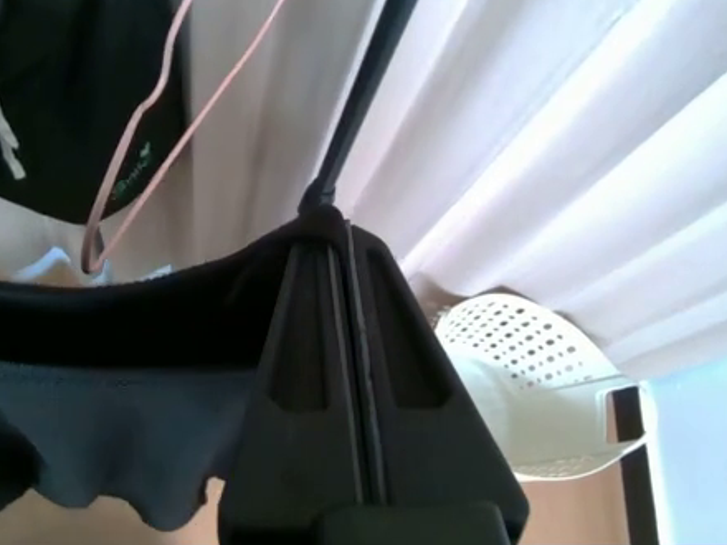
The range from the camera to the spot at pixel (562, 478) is 107.0 centimeters.
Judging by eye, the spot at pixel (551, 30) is 61.7 centimeters from the camera.
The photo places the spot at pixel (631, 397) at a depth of 151.1 centimeters.
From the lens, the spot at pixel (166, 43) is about 61.5 centimeters away.
